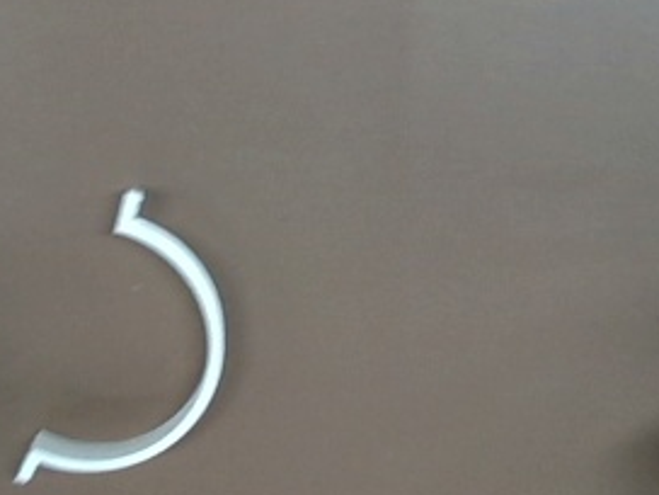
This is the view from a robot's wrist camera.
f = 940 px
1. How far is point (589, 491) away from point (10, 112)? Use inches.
17.6in
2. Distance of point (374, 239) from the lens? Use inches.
23.4in
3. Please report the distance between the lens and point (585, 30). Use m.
0.587m
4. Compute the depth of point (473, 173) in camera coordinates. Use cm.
59.5cm
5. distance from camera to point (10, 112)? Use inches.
21.8in
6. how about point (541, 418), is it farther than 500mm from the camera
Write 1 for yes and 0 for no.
1
